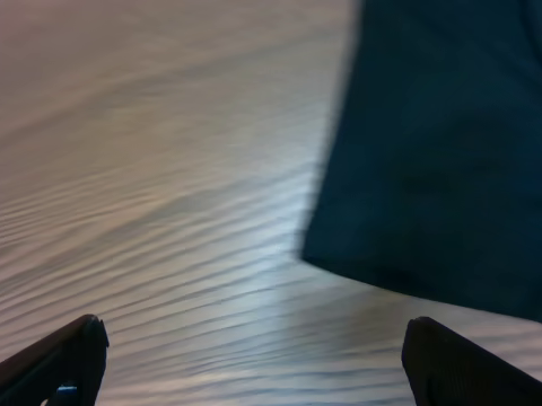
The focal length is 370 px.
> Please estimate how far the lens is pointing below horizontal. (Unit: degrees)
77
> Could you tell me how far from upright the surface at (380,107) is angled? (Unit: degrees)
86
